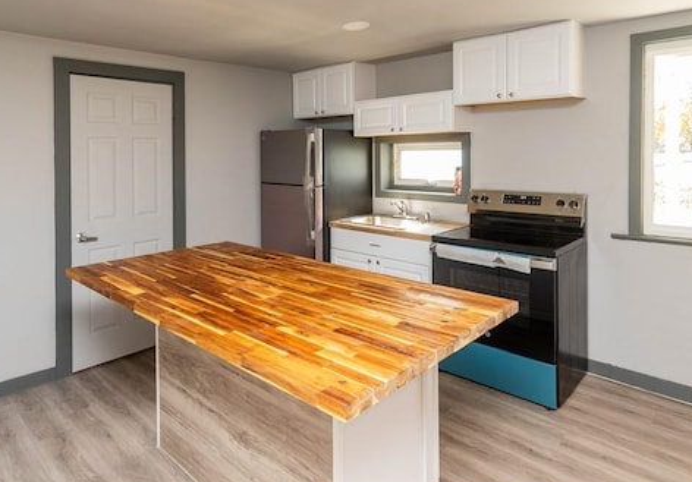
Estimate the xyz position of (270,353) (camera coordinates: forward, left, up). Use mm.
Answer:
(1451, 216, -319)

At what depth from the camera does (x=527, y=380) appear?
120 inches

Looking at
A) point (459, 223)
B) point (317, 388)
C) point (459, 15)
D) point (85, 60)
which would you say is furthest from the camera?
point (459, 223)

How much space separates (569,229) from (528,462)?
1533 millimetres

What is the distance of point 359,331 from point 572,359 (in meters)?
2.11

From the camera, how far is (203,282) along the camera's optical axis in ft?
7.33

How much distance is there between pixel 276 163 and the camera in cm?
431

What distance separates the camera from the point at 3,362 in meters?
3.18

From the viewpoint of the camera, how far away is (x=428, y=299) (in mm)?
1965

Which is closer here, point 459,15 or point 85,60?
point 459,15

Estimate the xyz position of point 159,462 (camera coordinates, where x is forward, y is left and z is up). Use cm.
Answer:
(246, 90, -106)

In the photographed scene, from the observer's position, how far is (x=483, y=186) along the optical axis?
3773 mm

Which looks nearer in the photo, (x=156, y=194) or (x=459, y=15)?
(x=459, y=15)

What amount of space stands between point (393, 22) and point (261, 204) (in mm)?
2116

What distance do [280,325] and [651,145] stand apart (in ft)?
8.63

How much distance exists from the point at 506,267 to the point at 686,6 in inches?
67.9

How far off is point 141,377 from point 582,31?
12.0 ft

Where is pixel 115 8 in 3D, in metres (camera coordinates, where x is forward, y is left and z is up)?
(2.58, 1.22, 1.23)

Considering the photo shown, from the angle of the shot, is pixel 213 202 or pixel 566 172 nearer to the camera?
pixel 566 172

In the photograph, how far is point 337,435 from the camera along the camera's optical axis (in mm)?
1593

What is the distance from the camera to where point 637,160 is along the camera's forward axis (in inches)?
121

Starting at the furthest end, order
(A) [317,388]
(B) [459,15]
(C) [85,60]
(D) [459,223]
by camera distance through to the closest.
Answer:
1. (D) [459,223]
2. (C) [85,60]
3. (B) [459,15]
4. (A) [317,388]

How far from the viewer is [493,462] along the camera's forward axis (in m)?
2.48
